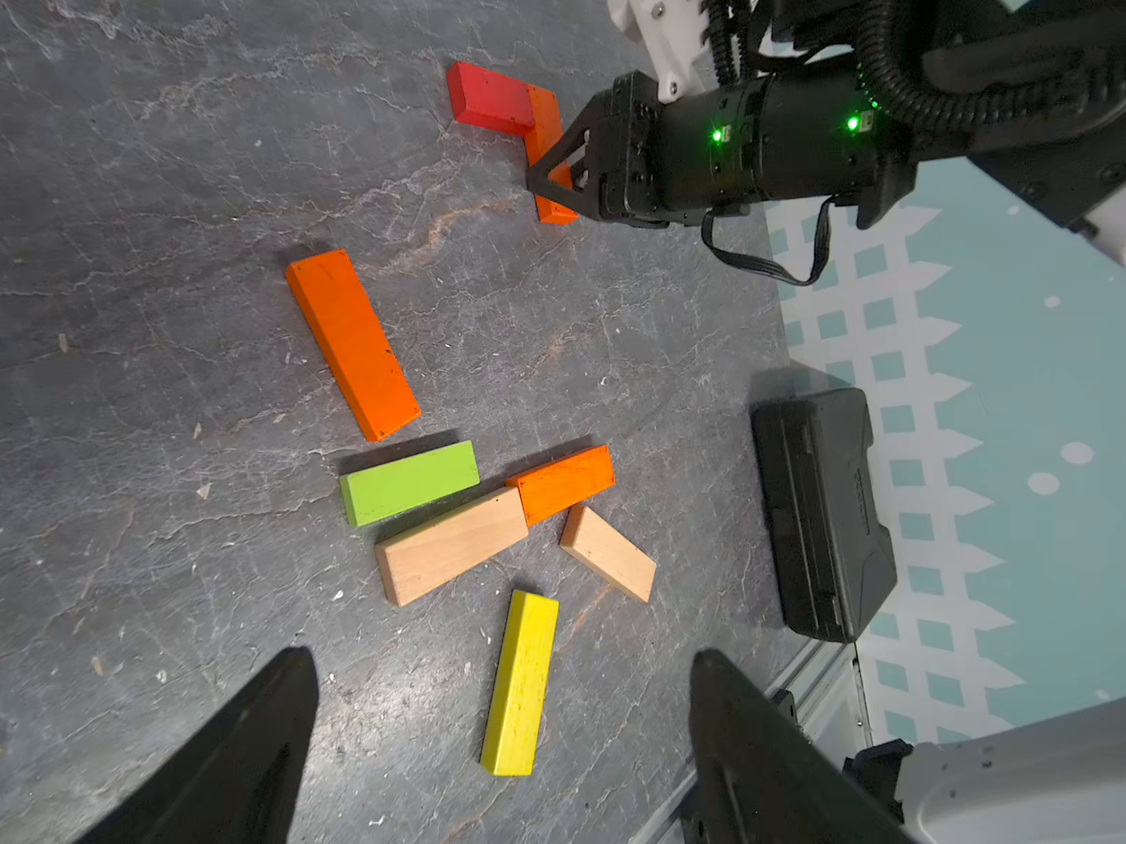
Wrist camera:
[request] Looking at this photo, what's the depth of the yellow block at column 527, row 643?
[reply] 278 millimetres
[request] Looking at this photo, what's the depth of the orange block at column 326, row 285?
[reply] 229 millimetres
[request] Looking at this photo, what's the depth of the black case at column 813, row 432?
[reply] 474 millimetres
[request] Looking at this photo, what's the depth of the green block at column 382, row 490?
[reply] 236 millimetres
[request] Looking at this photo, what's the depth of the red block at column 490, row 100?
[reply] 311 millimetres
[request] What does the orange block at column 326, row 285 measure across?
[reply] 32 millimetres
